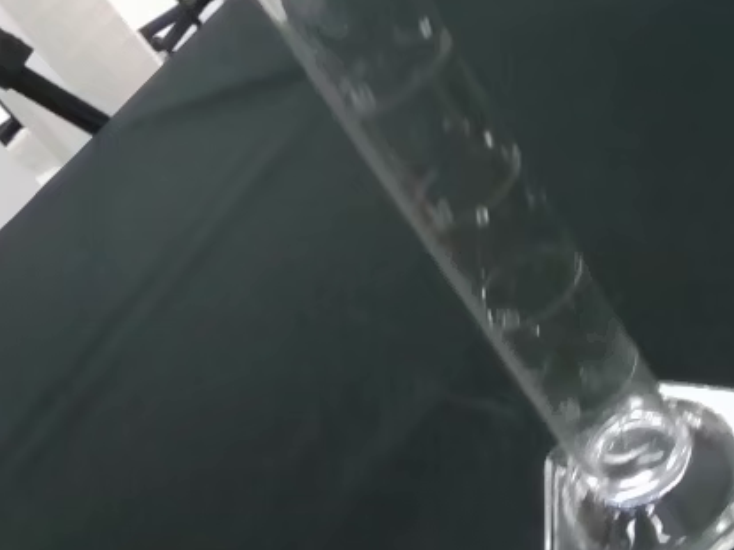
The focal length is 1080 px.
### How far away from the viewer does pixel (456,401) sit, in centimetres?
34 centimetres

### How far away from the viewer does pixel (204,408) sit, in centimetres?
42 centimetres

### How far away from the viewer does pixel (344,297) sit, in centimetres?
42 centimetres

### How far away from the viewer does pixel (155,194) sit, in centimetres?
63 centimetres

### How far away from the viewer does pixel (396,265) sit, in centimetres?
42 centimetres

### How far away from the viewer does pixel (520,105) sit, in centimetres?
46 centimetres

### At what distance from the camera does pixel (185,235) appear, in centimetres?
56 centimetres

